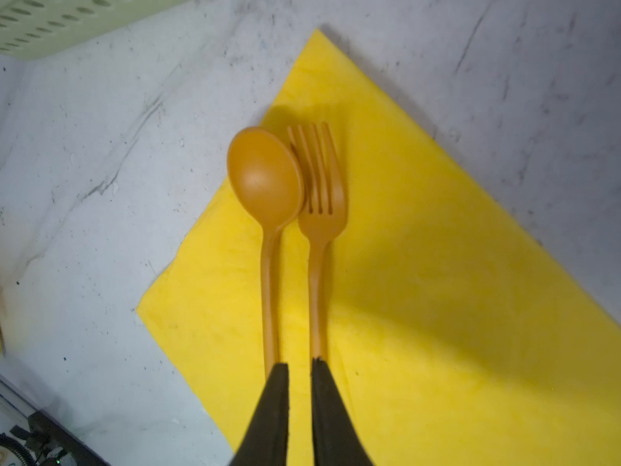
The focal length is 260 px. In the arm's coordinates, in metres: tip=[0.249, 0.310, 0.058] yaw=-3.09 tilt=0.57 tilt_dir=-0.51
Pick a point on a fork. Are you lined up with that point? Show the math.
Fork: at (323, 216)
Spot straight below the gripper: (327, 327)
Offset right in the image ≈ -0.002 m
Offset up in the image ≈ 0.049 m
Image right, in the arm's axes = (cos(yaw), sin(yaw)) = (cos(-3.09), sin(-3.09)) = (-0.999, -0.052)
Image up, in the arm's axes = (-sin(yaw), cos(yaw)) = (0.052, -0.999)
Move = offset right · image right + offset up · image up = -0.002 · (-0.999, -0.052) + 0.049 · (0.052, -0.999) = (0.005, -0.049) m
Goal = tip + move = (0.249, 0.310) + (0.005, -0.049) = (0.254, 0.261) m
Distance to move = √(0.005² + (-0.049)²) = 0.049 m
Lined up (within 0.02 m)? 0.049 ≥ 0.02, so no
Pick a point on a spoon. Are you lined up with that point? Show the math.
Spoon: at (266, 181)
Spot straight below the gripper: (327, 327)
Offset right in the image ≈ -0.026 m
Offset up in the image ≈ 0.063 m
Image right, in the arm's axes = (cos(yaw), sin(yaw)) = (cos(-3.09), sin(-3.09)) = (-0.999, -0.052)
Image up, in the arm's axes = (-sin(yaw), cos(yaw)) = (0.052, -0.999)
Move = offset right · image right + offset up · image up = -0.026 · (-0.999, -0.052) + 0.063 · (0.052, -0.999) = (0.029, -0.062) m
Goal = tip + move = (0.249, 0.310) + (0.029, -0.062) = (0.278, 0.248) m
Distance to move = √(0.029² + (-0.062)²) = 0.068 m
Lined up (within 0.02 m)? 0.068 ≥ 0.02, so no
